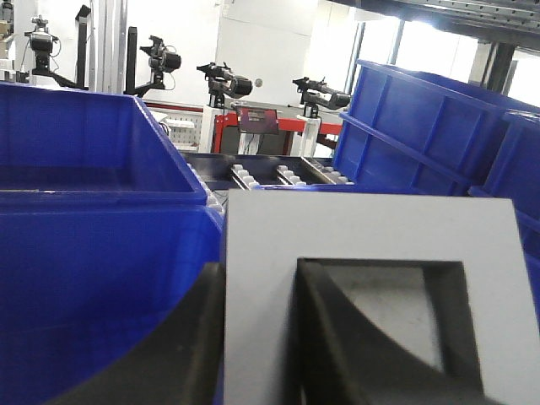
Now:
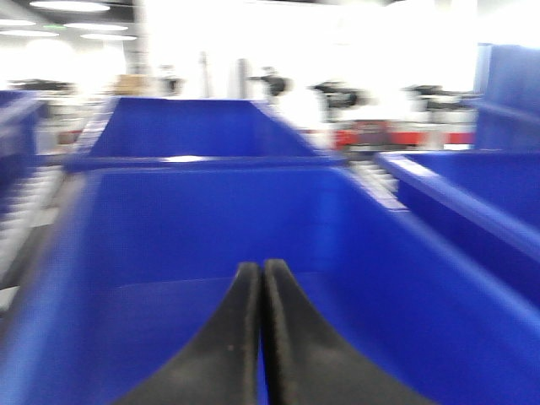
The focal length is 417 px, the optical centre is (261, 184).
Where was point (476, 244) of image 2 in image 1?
hidden
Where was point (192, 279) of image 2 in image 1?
[31, 327]
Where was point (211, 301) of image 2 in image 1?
[51, 357]
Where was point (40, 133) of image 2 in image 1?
out of view
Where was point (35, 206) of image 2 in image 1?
out of view
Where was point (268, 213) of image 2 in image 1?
[125, 253]
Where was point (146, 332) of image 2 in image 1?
out of view
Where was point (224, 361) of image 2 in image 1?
on the gripper
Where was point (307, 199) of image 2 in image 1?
[170, 238]
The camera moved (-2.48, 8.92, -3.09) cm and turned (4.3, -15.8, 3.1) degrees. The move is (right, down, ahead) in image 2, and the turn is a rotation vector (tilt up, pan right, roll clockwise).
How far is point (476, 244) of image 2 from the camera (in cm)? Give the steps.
In image 1: hidden, so can't triangulate
Estimated depth ~ 44.8 cm
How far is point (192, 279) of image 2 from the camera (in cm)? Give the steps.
In image 1: (31, 327)
Lens distortion: small
Without the rotation = (31, 327) rotated by (-4.3, 15.8, -3.1) degrees = (168, 355)
Shift in y = 355 - 279 = 76 px
Pixels from centre = 355 - 184 = 171 px
Depth = (focal length * move down - pixels from centre * move ahead) / shift = (417 * 8.92 - 171 * (-3.09)) / 76 = (3719.64 - (-528.39)) / 76 = 4248.03 / 76 = 55.9 cm
